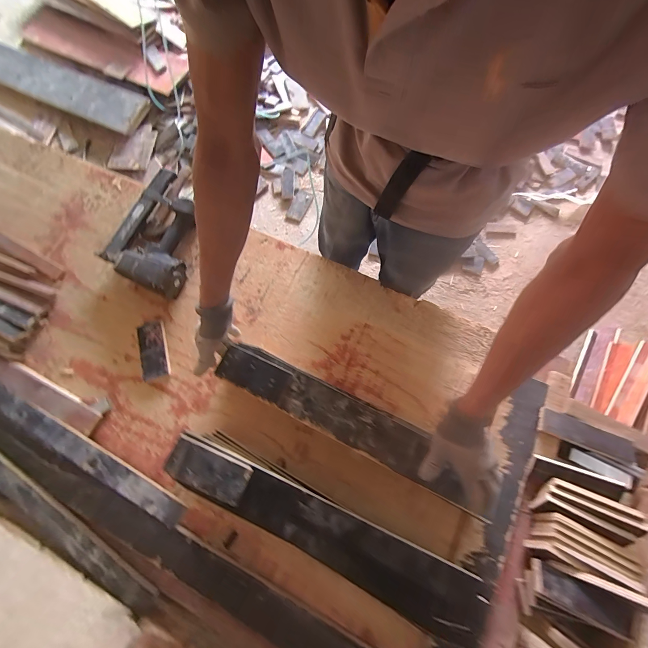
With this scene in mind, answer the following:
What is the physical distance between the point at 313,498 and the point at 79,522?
47.9 cm

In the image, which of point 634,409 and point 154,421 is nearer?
point 154,421

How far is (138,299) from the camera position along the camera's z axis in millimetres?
742

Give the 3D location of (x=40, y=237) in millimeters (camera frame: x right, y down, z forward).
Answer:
(-784, -238, 806)

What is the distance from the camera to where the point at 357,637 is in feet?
1.745

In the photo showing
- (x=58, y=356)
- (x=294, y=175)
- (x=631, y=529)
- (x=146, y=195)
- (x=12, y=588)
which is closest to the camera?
(x=12, y=588)

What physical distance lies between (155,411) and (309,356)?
0.372m

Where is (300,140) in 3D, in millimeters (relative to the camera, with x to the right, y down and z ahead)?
(-130, -1015, 1614)

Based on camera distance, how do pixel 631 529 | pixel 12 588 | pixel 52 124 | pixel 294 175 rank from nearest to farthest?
pixel 12 588 → pixel 631 529 → pixel 294 175 → pixel 52 124

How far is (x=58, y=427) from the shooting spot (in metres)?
0.636

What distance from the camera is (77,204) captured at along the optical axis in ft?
2.761

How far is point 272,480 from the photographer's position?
521mm

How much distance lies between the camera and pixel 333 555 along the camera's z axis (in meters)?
0.478

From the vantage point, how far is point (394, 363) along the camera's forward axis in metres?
0.679

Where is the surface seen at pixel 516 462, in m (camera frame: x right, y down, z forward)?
(0.392, 0.282, 0.594)

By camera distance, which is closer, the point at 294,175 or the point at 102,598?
the point at 102,598

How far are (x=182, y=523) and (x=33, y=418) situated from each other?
1.334ft

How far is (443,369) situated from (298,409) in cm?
35.3

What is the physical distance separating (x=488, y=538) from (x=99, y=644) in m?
0.686

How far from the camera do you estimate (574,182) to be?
1435mm

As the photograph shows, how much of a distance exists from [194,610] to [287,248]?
808 mm

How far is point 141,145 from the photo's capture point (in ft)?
5.531

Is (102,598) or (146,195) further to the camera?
(146,195)
